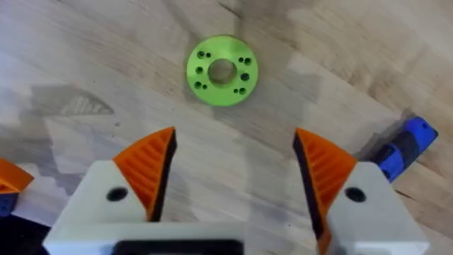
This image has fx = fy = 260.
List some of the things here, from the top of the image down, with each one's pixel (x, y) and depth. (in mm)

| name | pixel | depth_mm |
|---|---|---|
| green plastic ring | [229, 47] | 310 |
| blue plastic object | [417, 134] | 360 |
| blue plastic object | [8, 201] | 406 |

